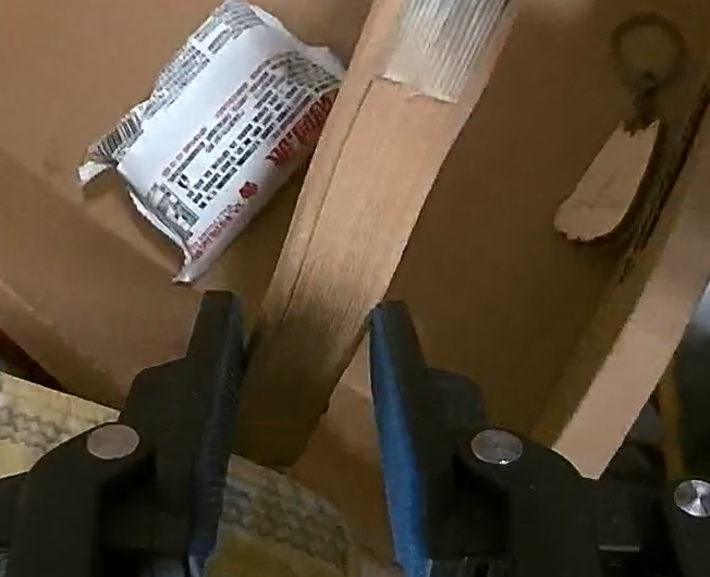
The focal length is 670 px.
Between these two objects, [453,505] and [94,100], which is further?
[94,100]

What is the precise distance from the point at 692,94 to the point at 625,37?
3.4 centimetres

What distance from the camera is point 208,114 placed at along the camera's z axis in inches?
8.62

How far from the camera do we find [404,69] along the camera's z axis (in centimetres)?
11.1

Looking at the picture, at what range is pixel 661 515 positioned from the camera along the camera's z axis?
7.5 centimetres

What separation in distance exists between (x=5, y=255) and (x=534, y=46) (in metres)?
0.196

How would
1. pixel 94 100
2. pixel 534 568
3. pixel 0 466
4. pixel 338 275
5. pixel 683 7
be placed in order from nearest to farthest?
pixel 534 568
pixel 0 466
pixel 338 275
pixel 683 7
pixel 94 100

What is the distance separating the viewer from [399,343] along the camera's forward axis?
0.110 m

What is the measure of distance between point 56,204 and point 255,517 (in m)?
0.201

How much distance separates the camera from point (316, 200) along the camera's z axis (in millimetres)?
122

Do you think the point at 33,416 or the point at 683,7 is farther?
the point at 683,7

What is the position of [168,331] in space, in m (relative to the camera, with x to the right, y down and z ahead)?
(-0.055, 0.014, 0.195)

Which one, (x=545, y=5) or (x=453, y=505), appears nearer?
(x=453, y=505)

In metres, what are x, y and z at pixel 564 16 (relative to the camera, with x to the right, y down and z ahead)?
(0.081, -0.099, 0.230)

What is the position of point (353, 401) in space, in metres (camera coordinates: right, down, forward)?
(0.000, 0.035, 0.205)

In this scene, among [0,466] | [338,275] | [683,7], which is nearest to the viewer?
[0,466]

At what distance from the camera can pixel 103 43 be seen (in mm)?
278

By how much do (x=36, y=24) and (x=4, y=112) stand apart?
0.156 feet

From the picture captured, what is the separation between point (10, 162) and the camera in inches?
10.78

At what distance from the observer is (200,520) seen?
7.6 cm

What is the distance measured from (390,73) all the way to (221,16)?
0.141 metres

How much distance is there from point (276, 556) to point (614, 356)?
71 mm

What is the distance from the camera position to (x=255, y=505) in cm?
10.5
